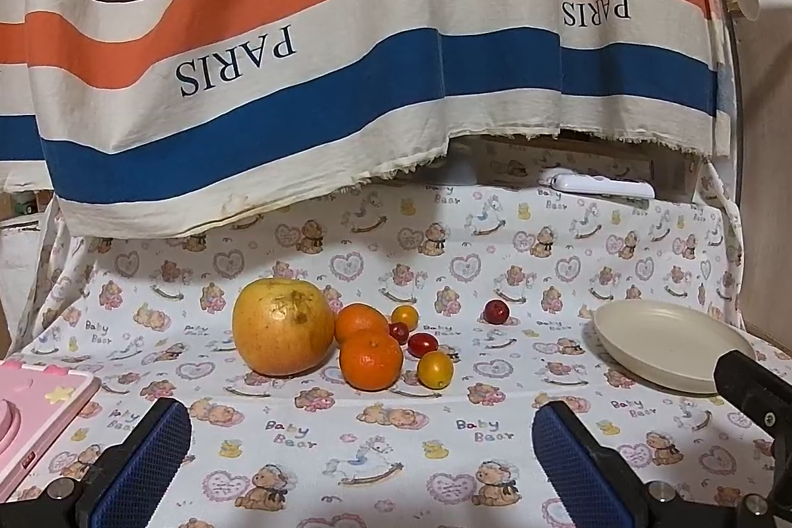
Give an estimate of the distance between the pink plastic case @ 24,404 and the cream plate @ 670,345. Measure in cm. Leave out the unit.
61.8
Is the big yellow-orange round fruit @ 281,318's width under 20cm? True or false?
true
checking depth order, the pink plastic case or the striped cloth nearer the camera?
pink plastic case
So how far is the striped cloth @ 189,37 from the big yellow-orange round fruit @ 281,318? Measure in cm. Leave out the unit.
27.5
